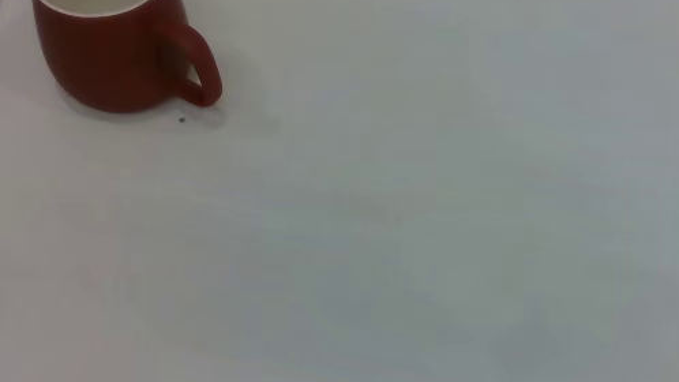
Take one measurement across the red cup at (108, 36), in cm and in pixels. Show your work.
Actual size ~ 9.5 cm
Edges: (48, 66), (181, 0)
Apparent size = sqrt((181 - 48)**2 + (66 - 0)**2) = 148 px
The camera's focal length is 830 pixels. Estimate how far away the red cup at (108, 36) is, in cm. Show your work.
Depth = focal length * actual size / apparent size = 830 * 9.5 / 148 = 53.3 cm
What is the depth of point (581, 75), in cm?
62.5
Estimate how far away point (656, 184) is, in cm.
57.8
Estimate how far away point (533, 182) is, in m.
0.57
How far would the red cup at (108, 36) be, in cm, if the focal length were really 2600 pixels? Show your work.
Depth = focal length * actual size / apparent size = 2600 * 9.5 / 148 = 166.9 cm
